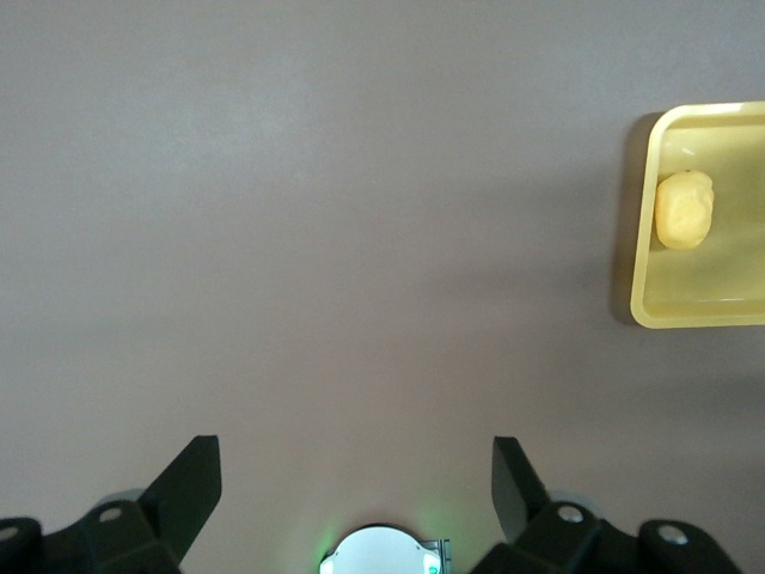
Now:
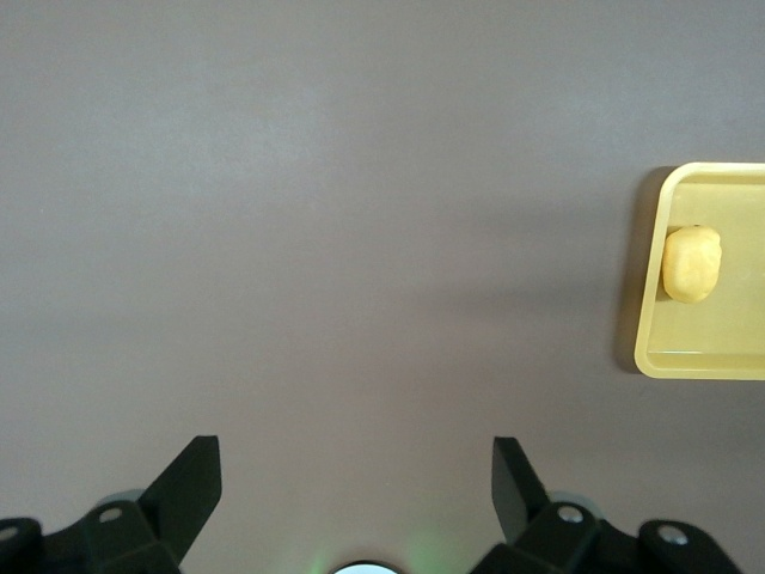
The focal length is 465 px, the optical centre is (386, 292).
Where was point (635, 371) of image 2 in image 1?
[632, 323]
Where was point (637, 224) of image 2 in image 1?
[628, 174]
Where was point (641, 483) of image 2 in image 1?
[643, 434]
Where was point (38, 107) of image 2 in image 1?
[20, 92]
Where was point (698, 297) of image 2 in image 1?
[692, 243]
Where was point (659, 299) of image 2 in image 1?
[653, 249]
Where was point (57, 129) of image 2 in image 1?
[41, 114]
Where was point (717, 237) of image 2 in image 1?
[709, 181]
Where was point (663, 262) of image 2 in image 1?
[656, 211]
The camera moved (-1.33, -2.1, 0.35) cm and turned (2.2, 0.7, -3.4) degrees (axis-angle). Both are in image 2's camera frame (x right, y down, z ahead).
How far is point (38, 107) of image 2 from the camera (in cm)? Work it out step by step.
Same point in image 1: (20, 92)
Lens distortion: small
Corrected for the turn = (20, 92) rotated by (-2.2, -0.7, 3.4) degrees = (29, 90)
Parallax in y = 90 - 107 = -17 px
Pixels from centre = 90 - 292 = -202 px
Depth = (focal length * move down - pixels from centre * move ahead) / parallax = (465 * (-2.1) - (-202) * 0.35) / (-17) = (-976.5 - (-70.7)) / (-17) = -905.8 / (-17) = 53.3 cm
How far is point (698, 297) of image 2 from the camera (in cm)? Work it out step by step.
Same point in image 1: (692, 243)
Lens distortion: small
Corrected for the turn = (692, 243) rotated by (-2.2, -0.7, 3.4) degrees = (685, 279)
Parallax in y = 279 - 297 = -18 px
Pixels from centre = 279 - 292 = -13 px
Depth = (focal length * move down - pixels from centre * move ahead) / parallax = (465 * (-2.1) - (-13) * 0.35) / (-18) = (-976.5 - (-4.55)) / (-18) = -971.95 / (-18) = 54.0 cm
